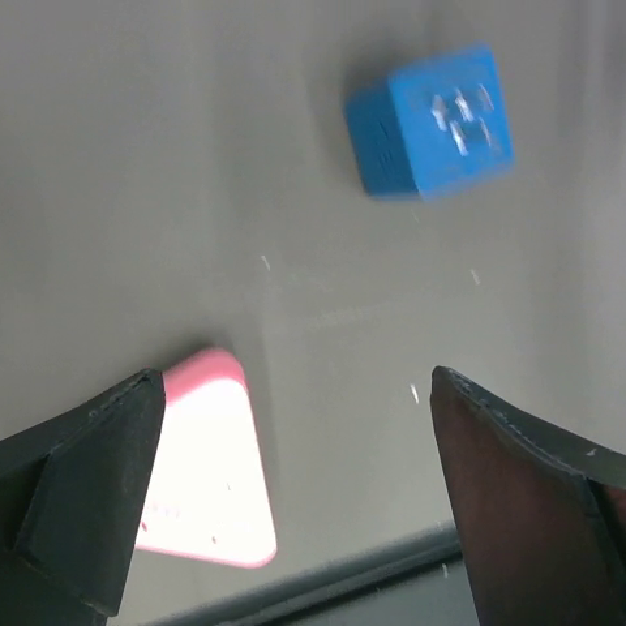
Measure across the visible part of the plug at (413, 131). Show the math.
True size ≈ 8.2 cm
Opposite edges: (352, 148), (505, 108)
Size in the image = √((505 - 352)² + (148 - 108)²) = 158 px
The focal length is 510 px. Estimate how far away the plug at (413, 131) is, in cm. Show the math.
Depth = focal length × true size / size in the image = 510 × 8.2 / 158 = 26.5 cm
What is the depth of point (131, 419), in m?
0.120
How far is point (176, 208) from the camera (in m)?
0.274
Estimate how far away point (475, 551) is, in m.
0.111
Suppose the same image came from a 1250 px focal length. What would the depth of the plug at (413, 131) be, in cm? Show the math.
Depth = focal length × true size / size in the image = 1250 × 8.2 / 158 = 64.9 cm
